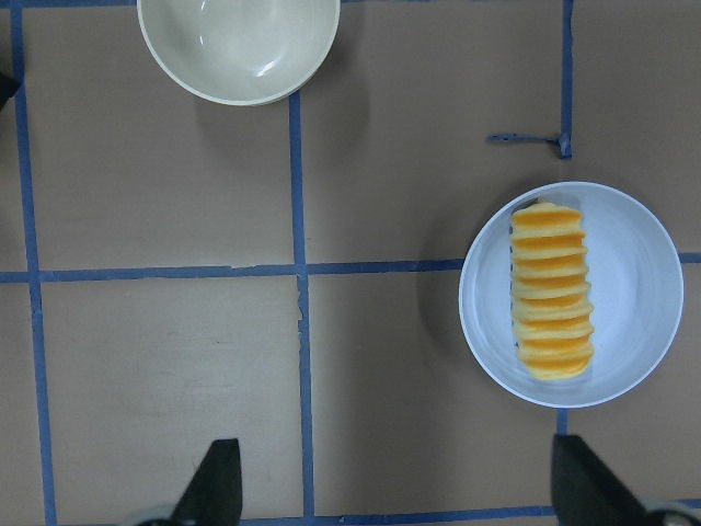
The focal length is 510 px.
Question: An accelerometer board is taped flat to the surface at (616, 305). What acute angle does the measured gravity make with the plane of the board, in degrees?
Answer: 84

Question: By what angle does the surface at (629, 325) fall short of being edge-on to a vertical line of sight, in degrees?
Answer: 57

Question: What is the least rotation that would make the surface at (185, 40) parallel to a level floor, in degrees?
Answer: 59

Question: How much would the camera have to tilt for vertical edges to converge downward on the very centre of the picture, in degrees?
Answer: 6

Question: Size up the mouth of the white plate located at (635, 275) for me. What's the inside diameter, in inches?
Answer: 7.2

